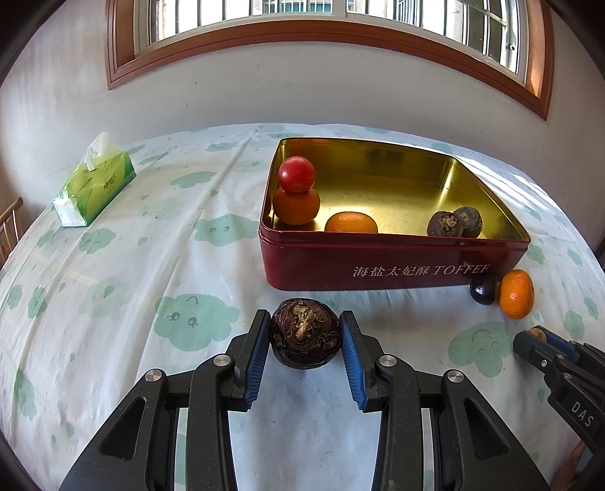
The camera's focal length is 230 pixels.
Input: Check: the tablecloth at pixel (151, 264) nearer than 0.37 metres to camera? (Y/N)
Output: Y
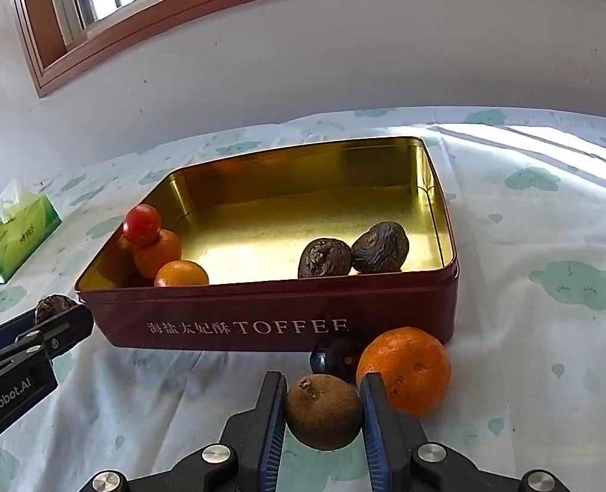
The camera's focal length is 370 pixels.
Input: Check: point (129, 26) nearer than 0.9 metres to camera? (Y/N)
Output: Y
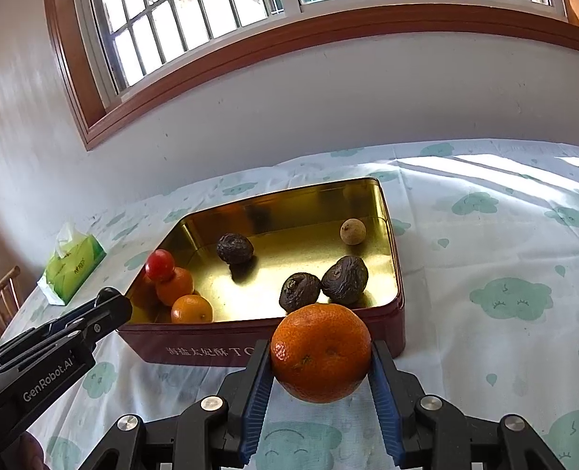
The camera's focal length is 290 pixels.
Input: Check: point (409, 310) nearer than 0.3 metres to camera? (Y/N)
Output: Y
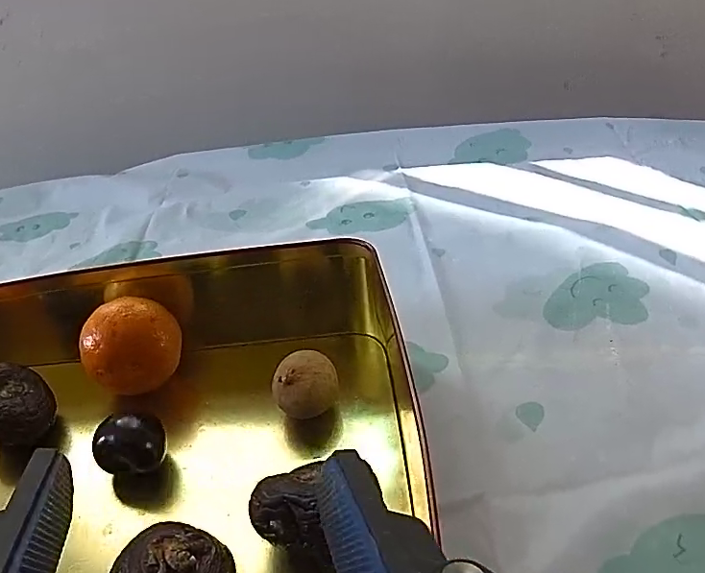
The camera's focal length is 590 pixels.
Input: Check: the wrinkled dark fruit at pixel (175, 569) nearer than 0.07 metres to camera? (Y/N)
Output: N
